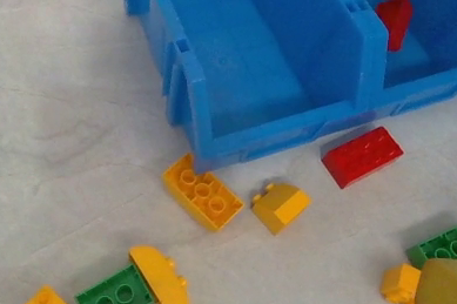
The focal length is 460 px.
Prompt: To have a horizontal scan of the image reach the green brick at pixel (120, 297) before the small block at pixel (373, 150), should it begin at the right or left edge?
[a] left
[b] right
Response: a

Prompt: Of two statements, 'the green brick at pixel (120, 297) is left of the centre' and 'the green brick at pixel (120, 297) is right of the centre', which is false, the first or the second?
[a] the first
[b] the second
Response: b

